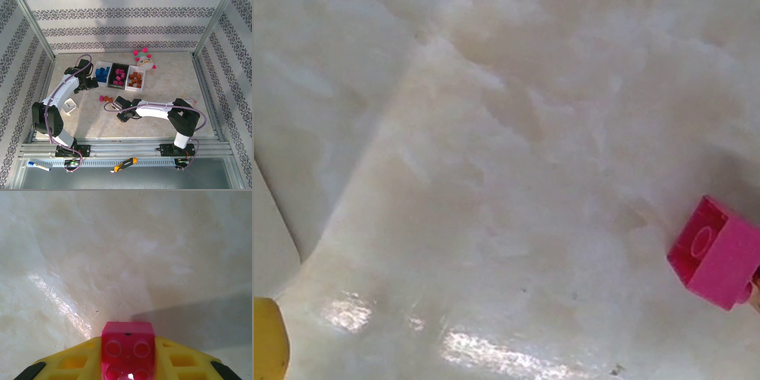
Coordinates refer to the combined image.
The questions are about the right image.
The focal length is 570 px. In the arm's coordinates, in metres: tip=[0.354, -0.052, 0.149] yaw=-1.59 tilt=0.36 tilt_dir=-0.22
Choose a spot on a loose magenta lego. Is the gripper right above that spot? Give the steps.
Loose magenta lego: at (722, 252)
Spot straight below the gripper: (533, 175)
Gap right in the image ~ 0.067 m
Gap up in the image ~ -0.023 m
Image right, in the arm's axes = (cos(yaw), sin(yaw)) = (cos(-1.59), sin(-1.59)) = (-0.019, -1.000)
Image up, in the arm's axes = (-sin(yaw), cos(yaw)) = (1.000, -0.019)
Move = gap right * image right + gap up * image up = 0.067 * (-0.019, -1.000) + (-0.023) * (1.000, -0.019) = (-0.024, -0.067) m
New position = tip + move = (0.354, -0.052) + (-0.024, -0.067) = (0.330, -0.119) m
Distance to move = sqrt((-0.024)**2 + (-0.067)**2) = 0.071 m
Lined up (within 0.02 m)? 0.071 >= 0.02, so no
